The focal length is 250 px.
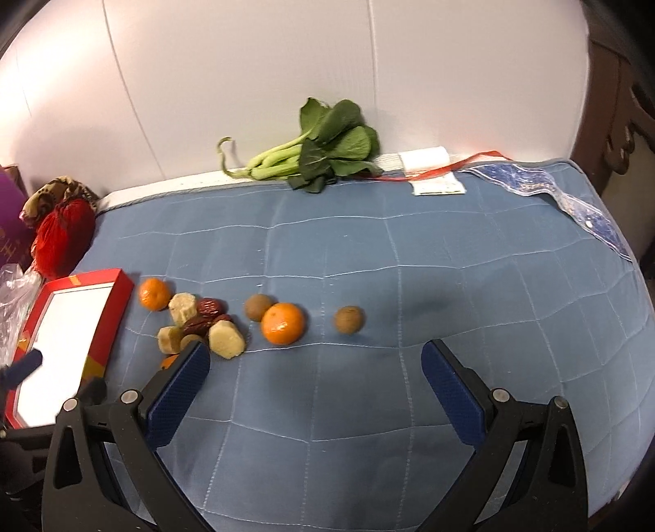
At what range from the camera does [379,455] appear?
0.420ft

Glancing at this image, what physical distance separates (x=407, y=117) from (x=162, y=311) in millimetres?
394

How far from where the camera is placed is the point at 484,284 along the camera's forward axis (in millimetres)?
195

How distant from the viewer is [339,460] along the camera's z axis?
130mm

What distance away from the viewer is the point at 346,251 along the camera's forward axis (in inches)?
9.59

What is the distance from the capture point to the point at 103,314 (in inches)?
7.70

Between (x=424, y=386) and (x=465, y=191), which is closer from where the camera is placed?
(x=424, y=386)

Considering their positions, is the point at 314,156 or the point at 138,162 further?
the point at 138,162

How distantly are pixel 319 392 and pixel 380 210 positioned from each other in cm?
19.9

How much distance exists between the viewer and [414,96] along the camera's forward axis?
0.26 m

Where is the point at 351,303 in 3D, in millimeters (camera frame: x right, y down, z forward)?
(31, 30, 209)

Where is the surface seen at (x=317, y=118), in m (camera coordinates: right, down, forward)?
(0.003, -0.199, 0.293)

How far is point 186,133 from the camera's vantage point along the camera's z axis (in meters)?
0.33

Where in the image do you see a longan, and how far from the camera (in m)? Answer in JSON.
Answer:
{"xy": [258, 307], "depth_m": 0.207}

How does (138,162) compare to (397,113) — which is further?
(138,162)

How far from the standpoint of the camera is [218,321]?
7.95 inches

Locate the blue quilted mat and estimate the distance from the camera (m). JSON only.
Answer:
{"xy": [450, 287], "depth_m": 0.201}

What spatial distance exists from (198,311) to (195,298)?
2.4 cm

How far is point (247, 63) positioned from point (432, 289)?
352 millimetres
